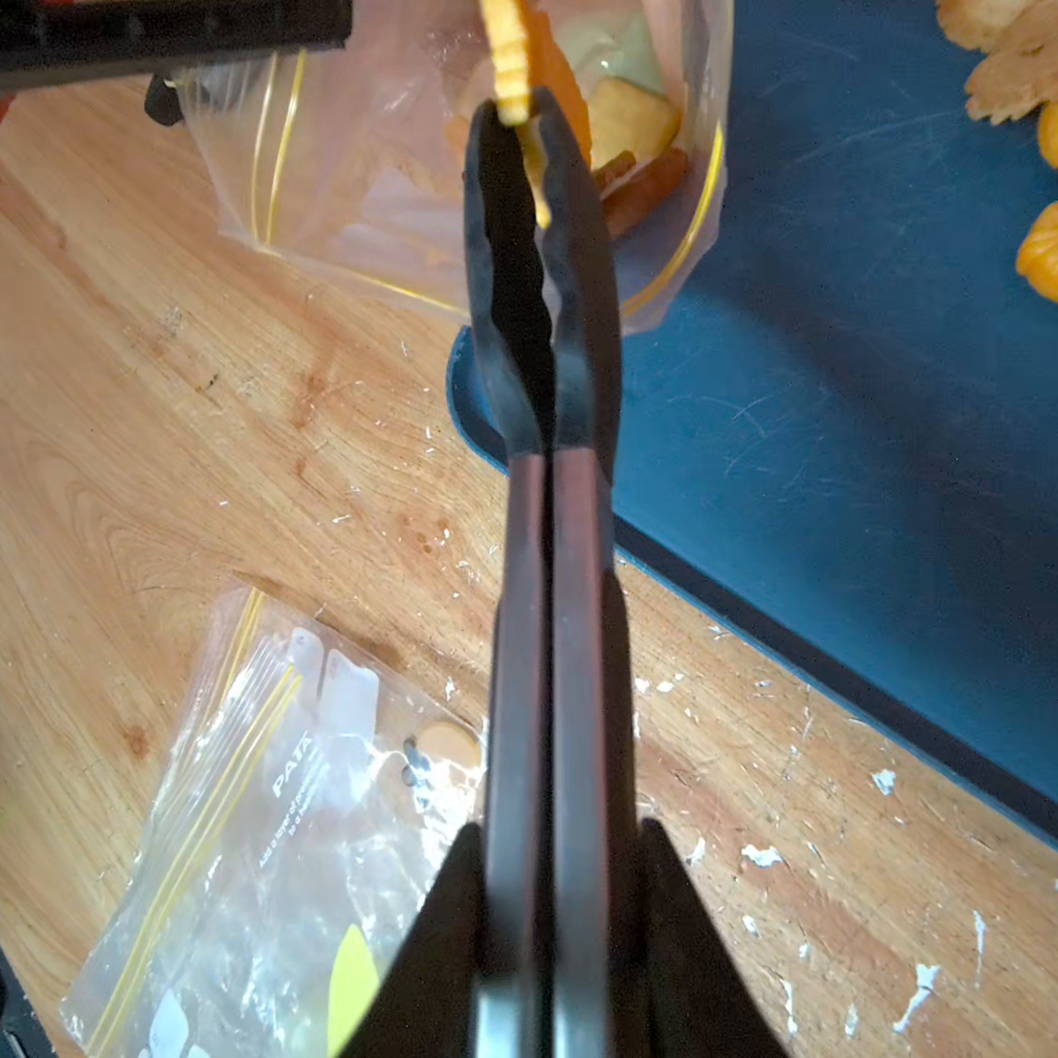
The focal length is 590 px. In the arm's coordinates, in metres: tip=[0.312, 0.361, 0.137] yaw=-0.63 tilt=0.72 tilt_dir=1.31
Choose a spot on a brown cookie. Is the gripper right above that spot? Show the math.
Brown cookie: at (1048, 53)
Spot straight below the gripper: (566, 854)
Offset right in the image ≈ 0.124 m
Offset up in the image ≈ 0.195 m
Image right, in the arm's axes = (cos(yaw), sin(yaw)) = (cos(-0.63), sin(-0.63)) = (0.808, -0.589)
Image up, in the arm's axes = (-sin(yaw), cos(yaw)) = (0.589, 0.808)
Move = offset right × image right + offset up × image up = 0.124 × (0.808, -0.589) + 0.195 × (0.589, 0.808) = (0.215, 0.085) m
Target = tip + move = (0.312, 0.361) + (0.215, 0.085) = (0.527, 0.446) m
Length of the move = √(0.215² + 0.085²) = 0.231 m
Lined up (within 0.02 m)? 0.231 ≥ 0.02, so no
